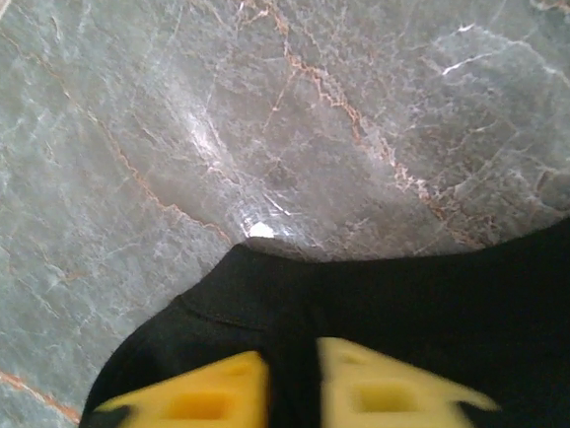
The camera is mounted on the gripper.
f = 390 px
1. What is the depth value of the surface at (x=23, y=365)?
In this image, the depth of the surface at (x=23, y=365) is roughly 17.3 cm.
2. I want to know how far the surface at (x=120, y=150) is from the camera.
In this image, the depth of the surface at (x=120, y=150) is roughly 12.3 cm.
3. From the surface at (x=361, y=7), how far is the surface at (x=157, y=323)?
A string stretched from the surface at (x=361, y=7) to the surface at (x=157, y=323) would measure 10.9 cm.
